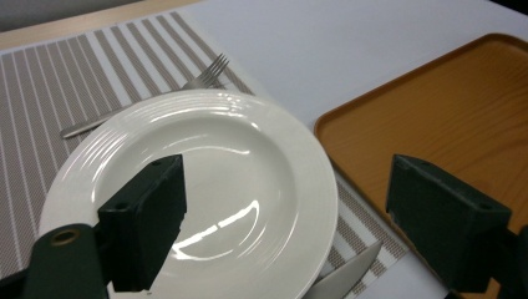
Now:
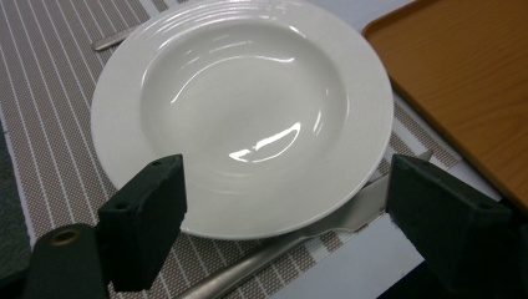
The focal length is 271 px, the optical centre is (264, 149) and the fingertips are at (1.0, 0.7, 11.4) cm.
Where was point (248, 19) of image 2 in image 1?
[210, 113]
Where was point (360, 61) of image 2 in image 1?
[308, 156]
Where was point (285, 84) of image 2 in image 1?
[242, 175]
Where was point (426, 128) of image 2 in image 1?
[375, 218]
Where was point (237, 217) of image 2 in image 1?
out of view
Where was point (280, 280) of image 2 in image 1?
out of view
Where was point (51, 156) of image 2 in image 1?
out of view
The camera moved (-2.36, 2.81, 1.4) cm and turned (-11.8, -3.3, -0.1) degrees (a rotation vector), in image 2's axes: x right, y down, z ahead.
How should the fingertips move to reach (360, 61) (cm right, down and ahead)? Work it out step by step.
Same point in image 1: (308, 156)
Lens distortion: small
Corrected for the turn = (308, 156) rotated by (11.8, 3.3, 0.1) degrees = (325, 99)
Disparity in y = 99 - 61 = 38 px
Pixels from centre = 99 - 149 = -50 px
Depth = (focal length · move down - pixels from centre · move ahead) / disparity = (271 · 2.81 - (-50) · 1.4) / 38 = (761.51 - (-70)) / 38 = 831.51 / 38 = 21.9 cm
Right of the camera = (x - centre x) · depth / focal length = (360 - 264) · 21.9 / 271 = 7.8 cm
Down from the camera = (y - centre y) · depth / focal length = (61 - 149) · 21.9 / 271 = -7.1 cm
From the fingertips = (right, down, depth) - fingertips = (7.8, -7.1, 21.9) - (1.0, 0.7, 11.4) = (6.8, -7.8, 10.5) cm
Is that point where the fingertips would close? no
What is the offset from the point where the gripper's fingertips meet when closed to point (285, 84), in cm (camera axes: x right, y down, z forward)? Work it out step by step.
Same point in image 1: (242, 175)
Lens distortion: small
Corrected for the turn = (242, 175) rotated by (11.8, 3.3, 0.1) degrees = (258, 119)
Disparity in y = 119 - 84 = 35 px
Pixels from centre = 119 - 149 = -30 px
Depth = (focal length · move down - pixels from centre · move ahead) / disparity = (271 · 2.81 - (-30) · 1.4) / 35 = (761.51 - (-42)) / 35 = 803.51 / 35 = 23.0 cm
Right of the camera = (x - centre x) · depth / focal length = (285 - 264) · 23.0 / 271 = 1.8 cm
Down from the camera = (y - centre y) · depth / focal length = (84 - 149) · 23.0 / 271 = -5.5 cm
From the fingertips = (right, down, depth) - fingertips = (1.8, -5.5, 23.0) - (1.0, 0.7, 11.4) = (0.8, -6.2, 11.6) cm
Is that point where the fingertips would close? no
